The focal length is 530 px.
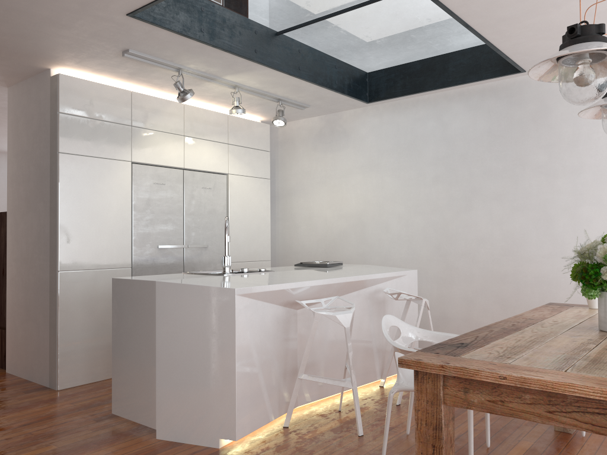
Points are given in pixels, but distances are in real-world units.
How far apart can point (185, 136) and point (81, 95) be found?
1054 millimetres

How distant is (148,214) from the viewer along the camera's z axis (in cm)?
467

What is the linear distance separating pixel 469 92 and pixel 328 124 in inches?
62.2

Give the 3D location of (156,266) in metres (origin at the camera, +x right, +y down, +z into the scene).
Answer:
(-1.32, 0.35, 4.73)

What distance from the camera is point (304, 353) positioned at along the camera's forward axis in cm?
312

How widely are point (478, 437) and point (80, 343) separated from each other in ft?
9.85

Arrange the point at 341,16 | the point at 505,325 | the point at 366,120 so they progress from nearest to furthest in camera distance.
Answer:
the point at 505,325 < the point at 341,16 < the point at 366,120

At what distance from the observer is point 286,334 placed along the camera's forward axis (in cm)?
329

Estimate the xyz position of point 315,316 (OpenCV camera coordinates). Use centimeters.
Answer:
(7, 52, 309)

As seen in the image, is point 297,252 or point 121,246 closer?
point 121,246

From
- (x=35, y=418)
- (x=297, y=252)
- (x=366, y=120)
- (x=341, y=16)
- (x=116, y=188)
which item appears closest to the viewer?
(x=35, y=418)

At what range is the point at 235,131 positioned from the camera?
5.50 metres

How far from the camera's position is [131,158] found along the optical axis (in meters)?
4.55

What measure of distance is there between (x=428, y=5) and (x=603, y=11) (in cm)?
112

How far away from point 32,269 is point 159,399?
200 centimetres

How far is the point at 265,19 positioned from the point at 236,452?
9.89 feet

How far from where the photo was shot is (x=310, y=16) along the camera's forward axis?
3945mm

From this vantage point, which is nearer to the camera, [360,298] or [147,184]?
[360,298]

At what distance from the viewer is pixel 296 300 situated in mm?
3198

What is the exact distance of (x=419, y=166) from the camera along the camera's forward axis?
504cm

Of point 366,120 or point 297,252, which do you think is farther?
point 297,252

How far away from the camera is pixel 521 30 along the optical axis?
3.48 meters

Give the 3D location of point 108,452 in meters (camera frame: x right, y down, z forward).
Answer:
(-1.05, 1.21, 2.82)
